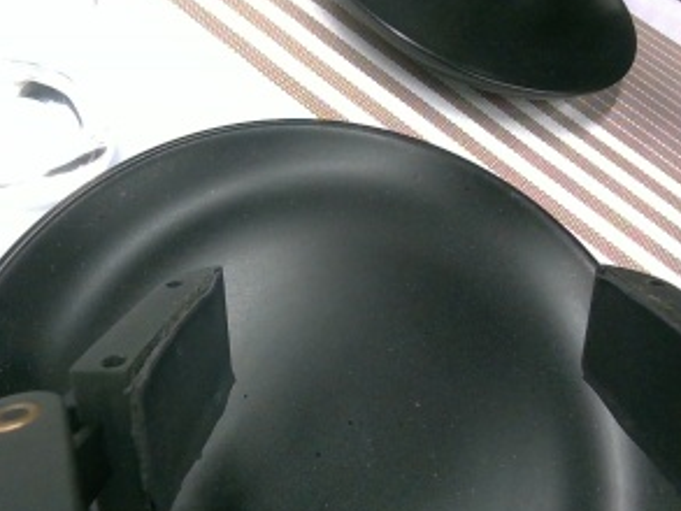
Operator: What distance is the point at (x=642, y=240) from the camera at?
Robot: 0.254 meters.
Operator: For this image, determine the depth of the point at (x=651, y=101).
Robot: 0.324 meters.
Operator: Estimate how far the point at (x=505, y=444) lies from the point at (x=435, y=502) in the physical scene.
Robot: 0.031 meters.
